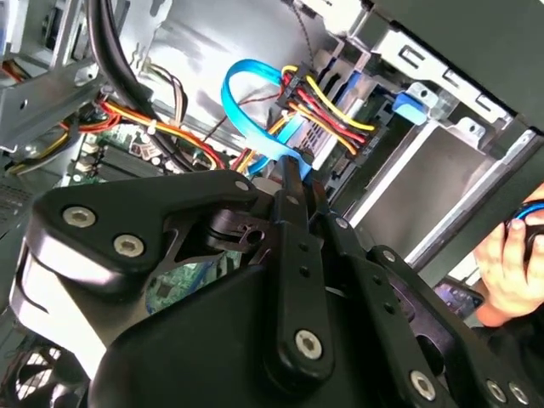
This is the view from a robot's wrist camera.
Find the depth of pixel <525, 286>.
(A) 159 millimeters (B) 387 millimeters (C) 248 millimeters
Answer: B
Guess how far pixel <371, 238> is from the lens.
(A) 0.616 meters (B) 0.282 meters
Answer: B
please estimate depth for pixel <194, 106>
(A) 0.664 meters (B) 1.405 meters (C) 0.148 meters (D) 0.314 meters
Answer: D
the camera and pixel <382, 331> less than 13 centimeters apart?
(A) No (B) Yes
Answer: B
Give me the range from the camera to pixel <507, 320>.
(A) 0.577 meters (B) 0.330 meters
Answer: A
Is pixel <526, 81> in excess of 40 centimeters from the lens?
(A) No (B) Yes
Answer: A
